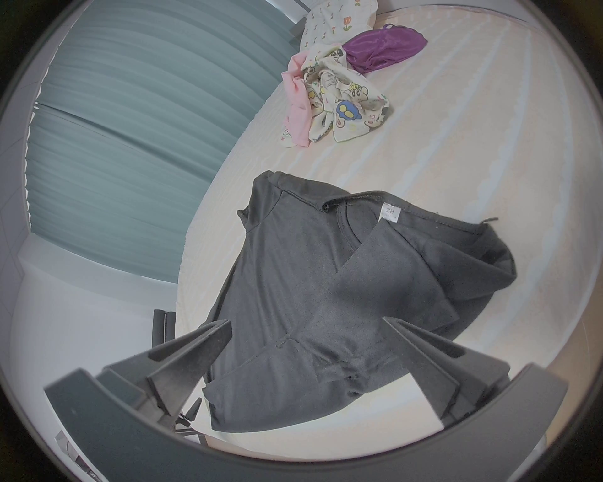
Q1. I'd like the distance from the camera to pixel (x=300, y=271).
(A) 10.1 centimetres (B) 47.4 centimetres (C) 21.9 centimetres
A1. C

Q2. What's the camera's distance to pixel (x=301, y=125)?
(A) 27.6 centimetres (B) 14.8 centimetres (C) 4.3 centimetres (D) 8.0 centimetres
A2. A

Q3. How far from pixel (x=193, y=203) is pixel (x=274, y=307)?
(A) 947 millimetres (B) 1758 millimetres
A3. B

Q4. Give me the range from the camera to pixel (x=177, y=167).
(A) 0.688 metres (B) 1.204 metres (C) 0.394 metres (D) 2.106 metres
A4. B

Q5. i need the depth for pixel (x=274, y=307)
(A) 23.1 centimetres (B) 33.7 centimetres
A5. A

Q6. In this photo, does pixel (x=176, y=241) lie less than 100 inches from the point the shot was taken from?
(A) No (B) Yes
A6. B

